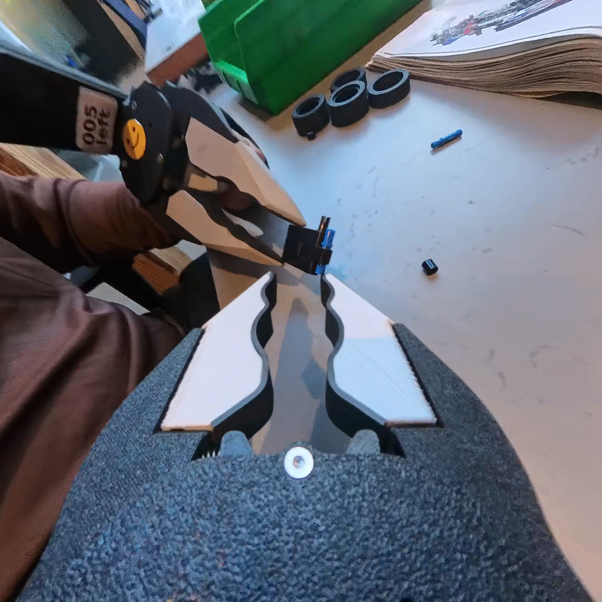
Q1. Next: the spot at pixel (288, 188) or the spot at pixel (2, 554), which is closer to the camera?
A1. the spot at pixel (2, 554)

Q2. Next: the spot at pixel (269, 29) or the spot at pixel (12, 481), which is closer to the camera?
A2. the spot at pixel (12, 481)

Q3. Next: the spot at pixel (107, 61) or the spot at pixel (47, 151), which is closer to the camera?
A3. the spot at pixel (47, 151)

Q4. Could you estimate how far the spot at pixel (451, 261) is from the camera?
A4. 0.166 meters

